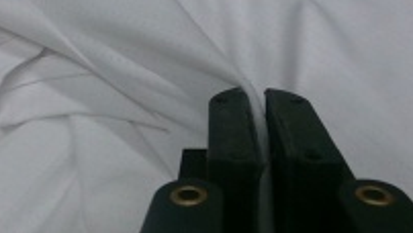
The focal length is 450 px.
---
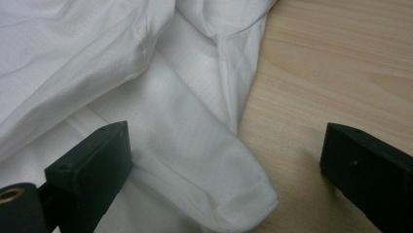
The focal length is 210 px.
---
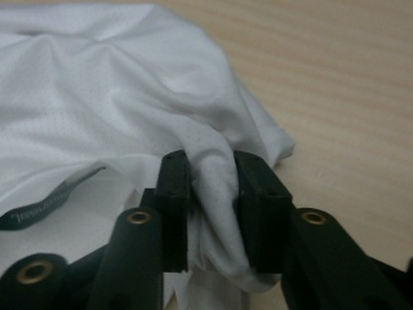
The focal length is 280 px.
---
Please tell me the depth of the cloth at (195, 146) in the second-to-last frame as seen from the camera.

It's 94mm away.

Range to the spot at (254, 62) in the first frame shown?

Looks like 158mm.

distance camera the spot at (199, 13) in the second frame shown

Its depth is about 134mm.

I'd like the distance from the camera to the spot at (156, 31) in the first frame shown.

The spot at (156, 31) in the first frame shown sits about 152mm away.

